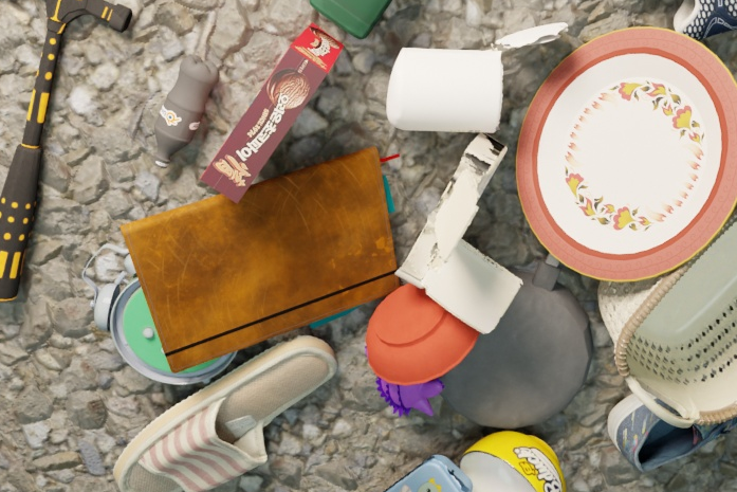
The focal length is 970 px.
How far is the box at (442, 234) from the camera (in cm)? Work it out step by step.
Edge pixels: (506, 147), (425, 292)
Actual size ≈ 15.1 cm
Size in pixels = √((506 - 425)² + (292 - 147)²) = 166 px
Distance from the camera = focal length · actual size / size in pixels = 970 · 15.1 / 166 = 88.2 cm
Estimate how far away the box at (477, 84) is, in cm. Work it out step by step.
Edge pixels: (395, 58), (566, 29)
Actual size ≈ 15.7 cm
Size in pixels = √((566 - 395)² + (58 - 29)²) = 173 px
Distance from the camera = focal length · actual size / size in pixels = 970 · 15.7 / 173 = 88.0 cm
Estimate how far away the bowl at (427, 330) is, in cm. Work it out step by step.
Edge pixels: (379, 303), (458, 364)
Actual size ≈ 9.6 cm
Size in pixels = √((458 - 379)² + (364 - 303)²) = 100 px
Distance from the camera = focal length · actual size / size in pixels = 970 · 9.6 / 100 = 93.1 cm
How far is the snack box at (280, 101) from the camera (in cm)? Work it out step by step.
Edge pixels: (327, 33), (219, 192)
Actual size ≈ 16.8 cm
Size in pixels = √((327 - 219)² + (192 - 33)²) = 192 px
Distance from the camera = focal length · actual size / size in pixels = 970 · 16.8 / 192 = 84.9 cm
